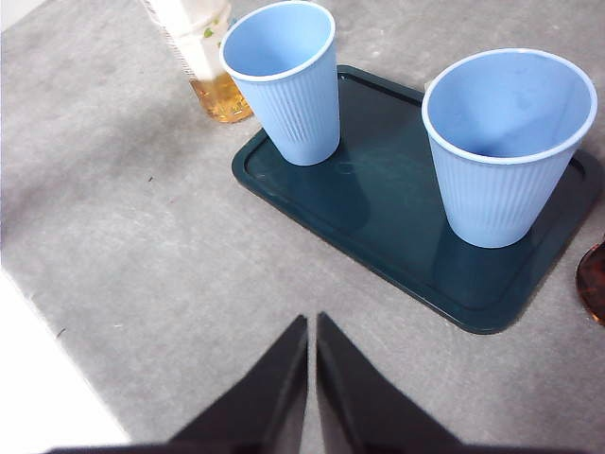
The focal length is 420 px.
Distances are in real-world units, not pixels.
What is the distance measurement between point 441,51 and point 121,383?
1.314ft

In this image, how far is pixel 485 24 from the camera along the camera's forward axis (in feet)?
1.373

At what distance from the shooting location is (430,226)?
1.034 ft

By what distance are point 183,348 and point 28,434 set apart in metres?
0.127

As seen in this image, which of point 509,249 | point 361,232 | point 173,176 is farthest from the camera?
point 173,176

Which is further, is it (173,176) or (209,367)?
(173,176)

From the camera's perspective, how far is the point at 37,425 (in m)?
0.311

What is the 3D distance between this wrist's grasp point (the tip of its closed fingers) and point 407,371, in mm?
171

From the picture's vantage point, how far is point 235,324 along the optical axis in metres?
0.316

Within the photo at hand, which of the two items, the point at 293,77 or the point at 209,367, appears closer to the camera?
the point at 293,77

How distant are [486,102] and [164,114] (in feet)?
1.106

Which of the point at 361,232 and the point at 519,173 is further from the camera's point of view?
the point at 361,232

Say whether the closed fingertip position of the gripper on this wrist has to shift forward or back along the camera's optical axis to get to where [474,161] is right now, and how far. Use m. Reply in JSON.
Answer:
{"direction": "forward", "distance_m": 0.090}

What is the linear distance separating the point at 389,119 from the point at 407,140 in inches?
1.21

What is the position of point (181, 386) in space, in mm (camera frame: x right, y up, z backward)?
(-91, -113, -301)

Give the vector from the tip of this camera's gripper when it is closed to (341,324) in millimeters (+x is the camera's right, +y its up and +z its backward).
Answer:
(21, -39, -173)

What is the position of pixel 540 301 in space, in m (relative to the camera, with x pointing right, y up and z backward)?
(0.147, -0.048, -0.273)

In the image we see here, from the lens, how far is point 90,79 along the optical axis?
539mm

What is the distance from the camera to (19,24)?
2.242ft

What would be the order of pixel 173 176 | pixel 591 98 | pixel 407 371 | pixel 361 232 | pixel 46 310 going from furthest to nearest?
pixel 173 176 > pixel 46 310 > pixel 361 232 > pixel 407 371 > pixel 591 98

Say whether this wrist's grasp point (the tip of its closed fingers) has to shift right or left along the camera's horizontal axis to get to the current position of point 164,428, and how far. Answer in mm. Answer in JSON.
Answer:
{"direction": "left", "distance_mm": 99}

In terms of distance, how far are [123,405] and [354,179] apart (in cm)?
24.3

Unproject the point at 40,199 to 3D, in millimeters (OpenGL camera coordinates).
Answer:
(-279, 27, -442)

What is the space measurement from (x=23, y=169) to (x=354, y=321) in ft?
1.354

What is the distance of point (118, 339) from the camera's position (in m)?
0.333

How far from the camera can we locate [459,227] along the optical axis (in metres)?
0.289

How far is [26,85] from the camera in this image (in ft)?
1.870
